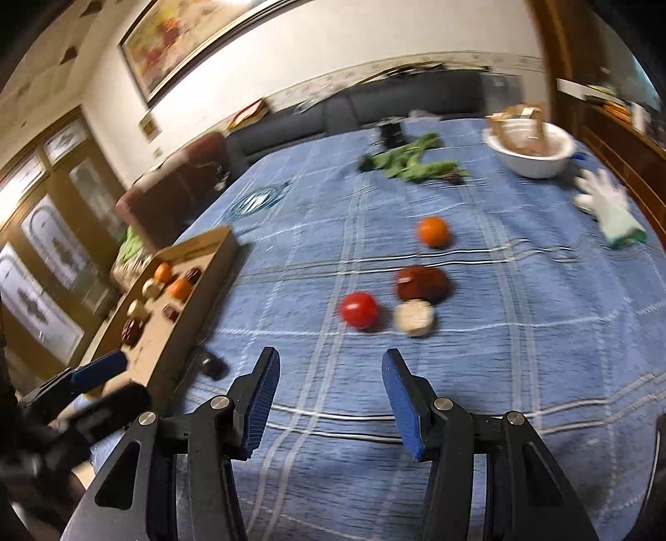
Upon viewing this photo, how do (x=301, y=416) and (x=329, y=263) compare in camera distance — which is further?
(x=329, y=263)

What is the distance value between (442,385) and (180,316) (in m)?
0.254

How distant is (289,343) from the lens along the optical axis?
22.1 centimetres

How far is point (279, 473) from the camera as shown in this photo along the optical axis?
140 mm

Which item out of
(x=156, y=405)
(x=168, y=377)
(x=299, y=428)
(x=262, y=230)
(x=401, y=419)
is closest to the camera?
(x=401, y=419)

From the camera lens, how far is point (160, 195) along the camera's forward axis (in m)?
1.305

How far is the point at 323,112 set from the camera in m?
1.164

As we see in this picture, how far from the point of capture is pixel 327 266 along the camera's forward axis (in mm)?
274

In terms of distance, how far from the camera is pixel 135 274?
178.6 centimetres

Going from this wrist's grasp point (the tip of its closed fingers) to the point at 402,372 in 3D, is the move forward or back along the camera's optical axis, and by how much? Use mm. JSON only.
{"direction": "back", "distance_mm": 31}

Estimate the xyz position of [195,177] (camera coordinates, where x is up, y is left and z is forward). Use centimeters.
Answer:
(76.6, 93.4, 149.2)

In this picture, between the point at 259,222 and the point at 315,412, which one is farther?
the point at 259,222

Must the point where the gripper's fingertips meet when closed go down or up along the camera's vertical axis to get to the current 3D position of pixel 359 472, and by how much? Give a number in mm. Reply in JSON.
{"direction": "down", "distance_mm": 79}

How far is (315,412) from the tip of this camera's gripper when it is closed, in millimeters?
67

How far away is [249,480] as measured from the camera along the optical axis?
0.458ft

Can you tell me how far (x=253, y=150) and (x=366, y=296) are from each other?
1646 millimetres

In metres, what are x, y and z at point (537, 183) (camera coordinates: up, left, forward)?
(0.145, -0.291, 0.246)

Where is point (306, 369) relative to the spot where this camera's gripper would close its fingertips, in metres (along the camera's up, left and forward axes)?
(-0.029, 0.019, 0.068)

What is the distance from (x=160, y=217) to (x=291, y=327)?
5.244 ft

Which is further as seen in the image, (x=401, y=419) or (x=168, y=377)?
(x=168, y=377)

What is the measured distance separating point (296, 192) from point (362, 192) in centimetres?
14.1

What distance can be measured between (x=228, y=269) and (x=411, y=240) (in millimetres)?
243

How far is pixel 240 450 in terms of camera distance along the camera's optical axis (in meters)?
0.061

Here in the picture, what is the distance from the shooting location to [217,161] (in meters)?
1.612

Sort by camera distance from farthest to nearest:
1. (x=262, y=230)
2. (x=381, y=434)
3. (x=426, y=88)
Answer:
(x=426, y=88)
(x=262, y=230)
(x=381, y=434)

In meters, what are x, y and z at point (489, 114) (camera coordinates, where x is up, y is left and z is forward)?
(0.839, -0.781, 0.842)

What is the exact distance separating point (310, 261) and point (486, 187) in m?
0.254
